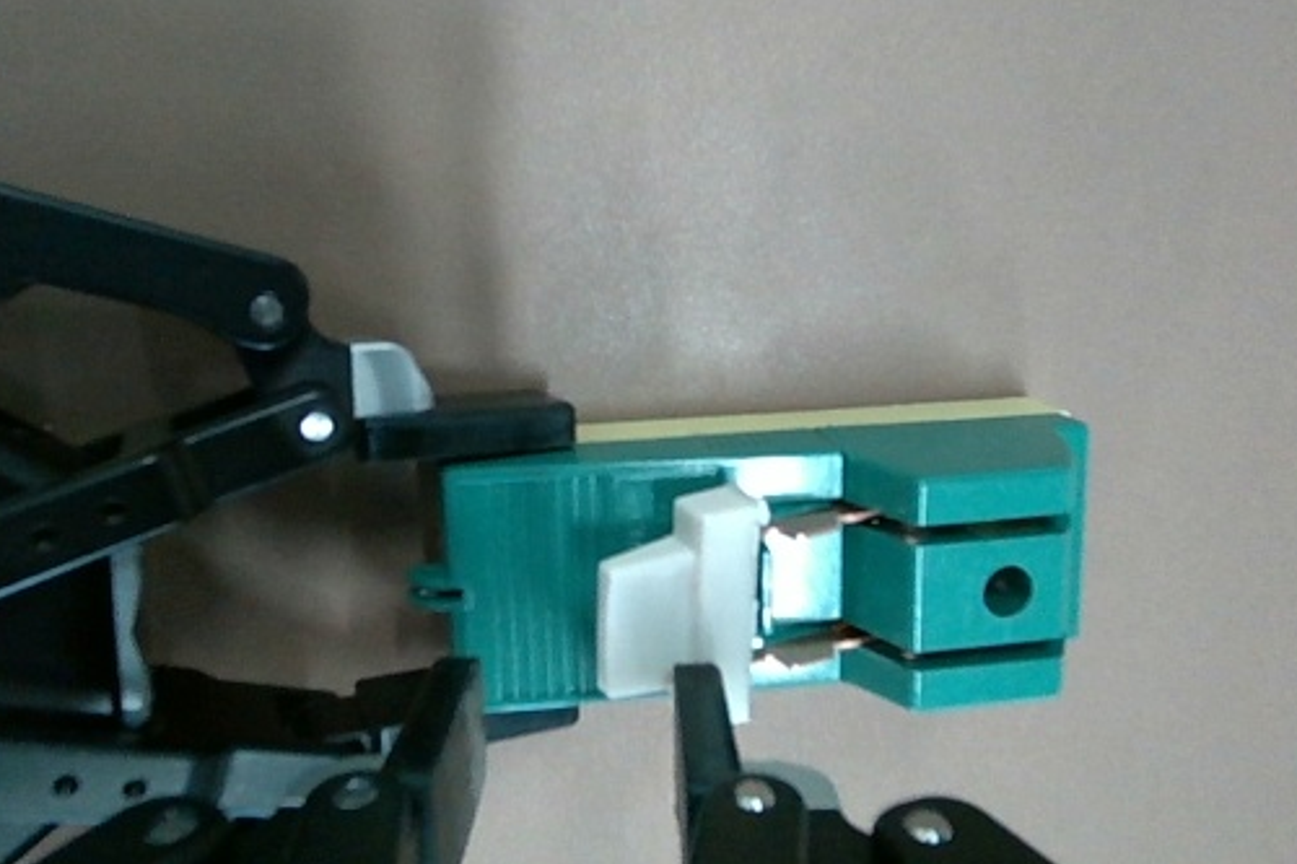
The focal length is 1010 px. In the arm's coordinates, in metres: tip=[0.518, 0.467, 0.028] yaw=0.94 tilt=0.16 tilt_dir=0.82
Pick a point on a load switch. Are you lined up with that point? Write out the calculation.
Load switch: at (540, 564)
Where the gripper would land: (565, 710)
Gap right in the picture ~ -0.003 m
Gap up in the picture ~ 0.026 m
Picture right, in the arm's axes = (cos(yaw), sin(yaw)) = (cos(0.94), sin(0.94)) = (0.590, 0.808)
Picture up, in the arm's axes = (-sin(yaw), cos(yaw)) = (-0.808, 0.590)
Move = gap right * picture right + gap up * picture up = -0.003 * (0.590, 0.808) + 0.026 * (-0.808, 0.590) = (-0.023, 0.013) m
New position = tip + move = (0.518, 0.467) + (-0.023, 0.013) = (0.495, 0.480) m
Length of the move = sqrt((-0.023)**2 + 0.013**2) = 0.026 m
Lined up (within 0.02 m)? 0.026 >= 0.02, so no
